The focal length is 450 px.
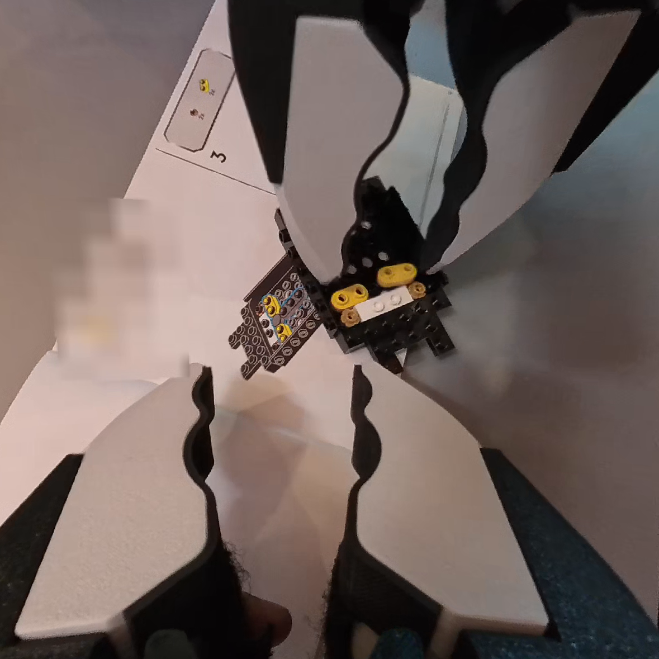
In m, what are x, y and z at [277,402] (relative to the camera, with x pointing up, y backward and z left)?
(-0.030, -0.167, 0.021)

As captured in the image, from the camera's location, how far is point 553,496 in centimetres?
18.3

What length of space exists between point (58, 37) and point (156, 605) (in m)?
0.241

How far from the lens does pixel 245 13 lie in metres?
0.099

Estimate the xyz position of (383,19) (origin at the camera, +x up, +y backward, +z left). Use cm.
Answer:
(6.4, -11.1, -1.0)

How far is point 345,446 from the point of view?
0.547ft

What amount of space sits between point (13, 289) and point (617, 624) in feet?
0.632

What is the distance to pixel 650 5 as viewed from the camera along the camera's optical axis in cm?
11.1

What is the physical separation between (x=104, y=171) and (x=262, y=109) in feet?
0.350

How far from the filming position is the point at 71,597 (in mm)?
56

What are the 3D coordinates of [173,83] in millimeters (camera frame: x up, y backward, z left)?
(105, -214, 72)

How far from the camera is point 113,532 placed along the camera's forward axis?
2.66 inches

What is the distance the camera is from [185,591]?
6.1 centimetres

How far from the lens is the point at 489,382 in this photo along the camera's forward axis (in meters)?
0.196

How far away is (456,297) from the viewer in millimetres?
209
